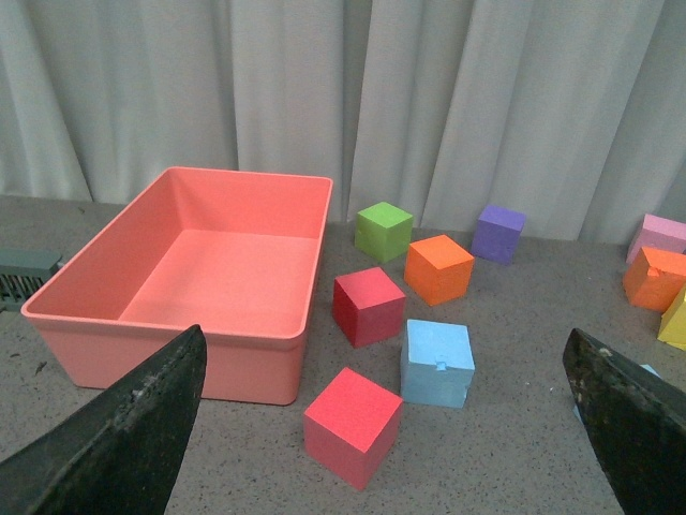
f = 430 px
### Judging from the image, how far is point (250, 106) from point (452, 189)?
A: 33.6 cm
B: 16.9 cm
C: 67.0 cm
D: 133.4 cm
A

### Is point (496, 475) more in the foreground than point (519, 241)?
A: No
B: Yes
B

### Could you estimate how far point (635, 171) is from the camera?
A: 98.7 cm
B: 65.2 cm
B

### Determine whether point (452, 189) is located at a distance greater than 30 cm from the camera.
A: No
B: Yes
B

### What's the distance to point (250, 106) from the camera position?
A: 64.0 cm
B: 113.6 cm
A

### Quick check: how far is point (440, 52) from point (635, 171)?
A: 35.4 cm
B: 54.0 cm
A

